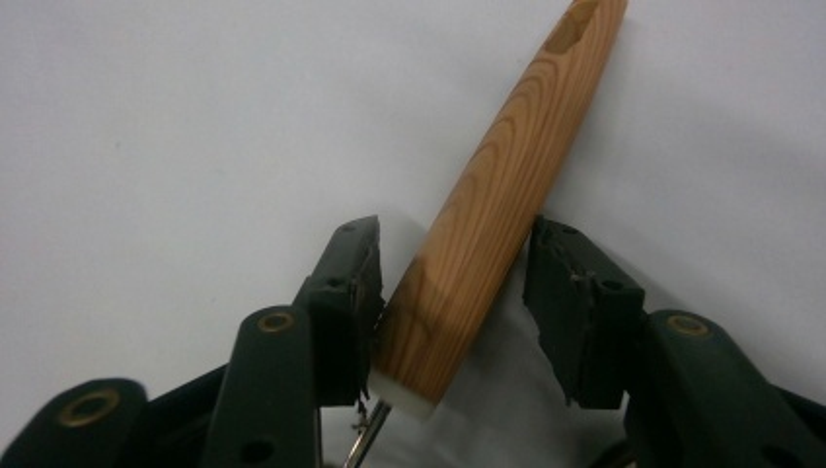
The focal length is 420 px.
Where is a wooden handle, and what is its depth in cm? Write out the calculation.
Pixel: (443, 297)
Edge pixels: (460, 176), (532, 215)
Span in pixels = √((532 − 460)² + (215 − 176)²) = 82 px
True span ≈ 1.8 cm
Distance = focal length × true span ÷ span in pixels = 420 × 1.8 ÷ 82 = 9.2 cm
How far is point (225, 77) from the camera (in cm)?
15.4
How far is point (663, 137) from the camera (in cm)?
11.5
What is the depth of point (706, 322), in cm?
6.8
